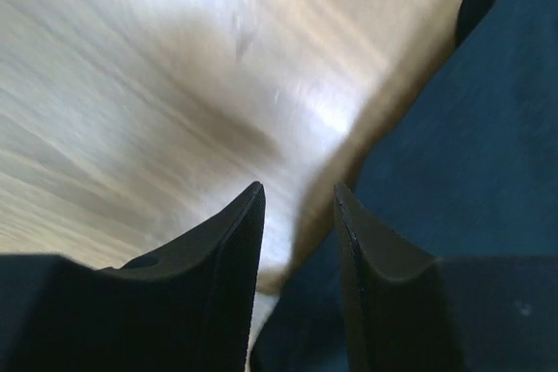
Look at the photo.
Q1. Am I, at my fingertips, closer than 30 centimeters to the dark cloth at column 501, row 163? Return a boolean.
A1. true

